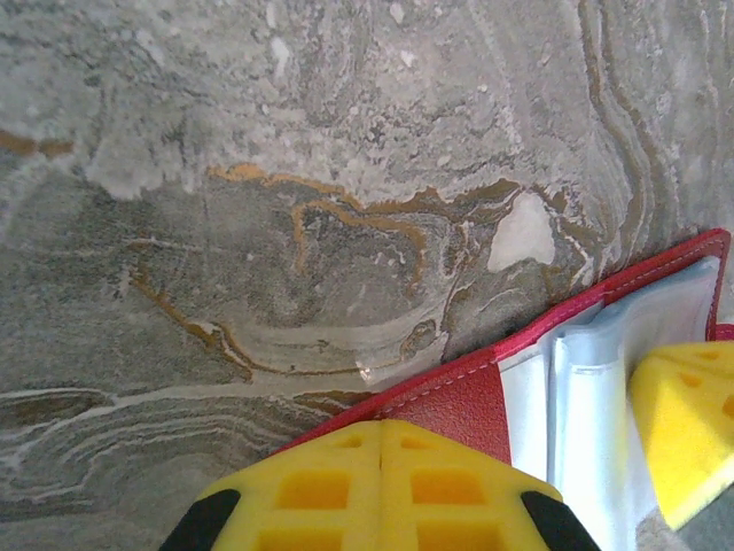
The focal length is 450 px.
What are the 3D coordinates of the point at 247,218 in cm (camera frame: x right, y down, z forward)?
(-1.9, -0.9, 7.0)

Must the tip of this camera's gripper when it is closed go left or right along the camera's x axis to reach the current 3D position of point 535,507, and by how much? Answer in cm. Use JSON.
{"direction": "right", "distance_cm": 2.0}

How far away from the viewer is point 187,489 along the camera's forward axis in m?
0.08

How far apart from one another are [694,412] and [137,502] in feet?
0.39

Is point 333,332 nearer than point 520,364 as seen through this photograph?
Yes

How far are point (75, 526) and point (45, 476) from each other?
0.035ft

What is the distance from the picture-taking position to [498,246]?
0.10 metres

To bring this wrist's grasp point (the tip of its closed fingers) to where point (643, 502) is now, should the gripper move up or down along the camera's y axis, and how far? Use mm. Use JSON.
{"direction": "down", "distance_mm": 35}

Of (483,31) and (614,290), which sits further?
(614,290)

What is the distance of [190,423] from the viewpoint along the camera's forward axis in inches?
2.94

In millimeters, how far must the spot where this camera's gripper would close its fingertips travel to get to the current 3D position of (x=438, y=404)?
16

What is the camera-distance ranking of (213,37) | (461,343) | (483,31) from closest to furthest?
(213,37)
(483,31)
(461,343)

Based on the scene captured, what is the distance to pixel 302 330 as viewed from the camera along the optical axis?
8.0 cm

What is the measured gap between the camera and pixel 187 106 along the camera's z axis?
61 mm

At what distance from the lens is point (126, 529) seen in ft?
0.24

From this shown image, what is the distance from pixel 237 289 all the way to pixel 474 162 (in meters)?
0.05

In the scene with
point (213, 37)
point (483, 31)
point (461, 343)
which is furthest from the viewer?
point (461, 343)

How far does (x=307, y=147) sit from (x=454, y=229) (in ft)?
0.12

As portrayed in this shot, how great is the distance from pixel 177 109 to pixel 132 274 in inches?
0.94

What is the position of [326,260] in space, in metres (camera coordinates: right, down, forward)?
(-0.008, -0.003, 0.078)

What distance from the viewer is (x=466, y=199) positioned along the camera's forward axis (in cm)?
9.0

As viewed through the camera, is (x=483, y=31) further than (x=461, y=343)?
No

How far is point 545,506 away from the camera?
0.06 m

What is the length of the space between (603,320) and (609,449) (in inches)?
1.39

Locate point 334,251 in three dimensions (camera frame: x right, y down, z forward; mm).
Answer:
(-7, -4, 79)

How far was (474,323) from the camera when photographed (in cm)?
10.2

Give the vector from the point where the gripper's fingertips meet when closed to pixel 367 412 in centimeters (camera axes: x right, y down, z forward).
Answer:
(-0.2, -0.7, -0.2)
